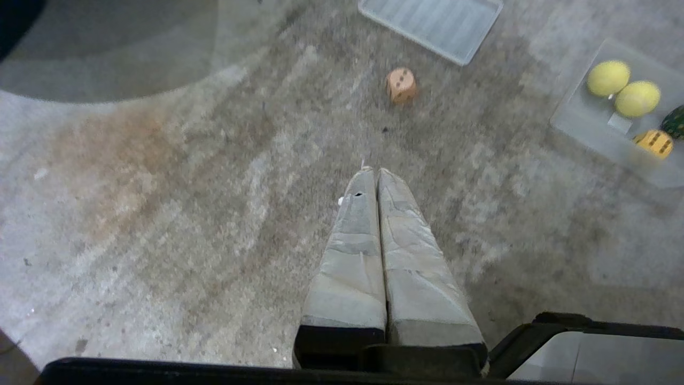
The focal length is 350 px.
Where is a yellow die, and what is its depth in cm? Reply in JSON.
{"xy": [655, 144], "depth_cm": 62.7}
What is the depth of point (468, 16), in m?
0.751
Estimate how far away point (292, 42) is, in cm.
74.3
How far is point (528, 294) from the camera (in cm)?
62.1
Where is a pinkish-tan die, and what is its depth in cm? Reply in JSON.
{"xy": [401, 86], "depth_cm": 66.2}
